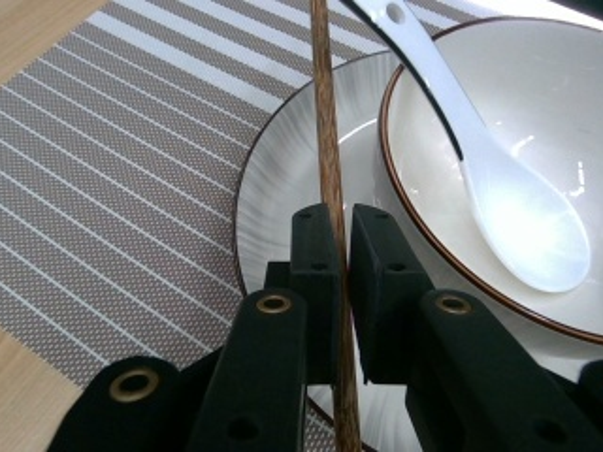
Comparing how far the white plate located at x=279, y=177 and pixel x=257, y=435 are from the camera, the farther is the white plate located at x=279, y=177.
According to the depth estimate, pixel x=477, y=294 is 3.9 in from the camera.
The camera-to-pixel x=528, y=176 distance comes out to 6.0 in.
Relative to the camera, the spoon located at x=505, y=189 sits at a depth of 5.8 in.
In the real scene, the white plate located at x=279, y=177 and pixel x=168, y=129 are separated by 2.9 in, point to point.
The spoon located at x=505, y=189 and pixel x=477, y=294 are 2.6 in apart.
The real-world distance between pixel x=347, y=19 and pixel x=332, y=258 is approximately 8.4 in.
